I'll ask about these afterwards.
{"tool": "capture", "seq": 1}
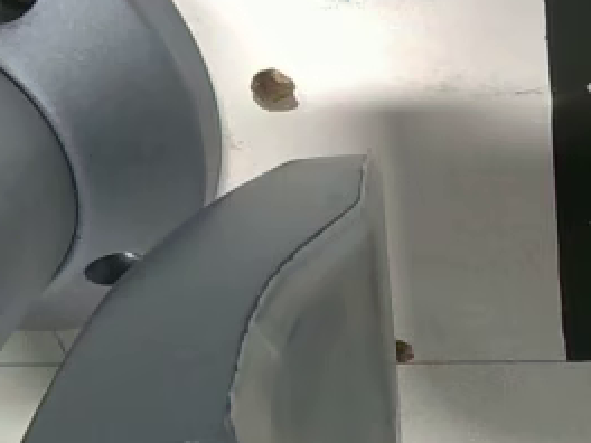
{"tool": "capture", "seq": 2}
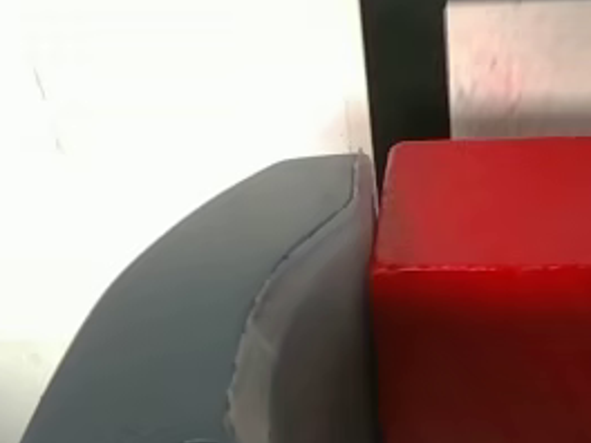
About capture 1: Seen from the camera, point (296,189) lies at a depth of 4 in.
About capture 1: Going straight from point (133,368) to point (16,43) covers 3 in.
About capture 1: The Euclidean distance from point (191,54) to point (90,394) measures 4 in.
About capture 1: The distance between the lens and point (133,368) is 3 in.
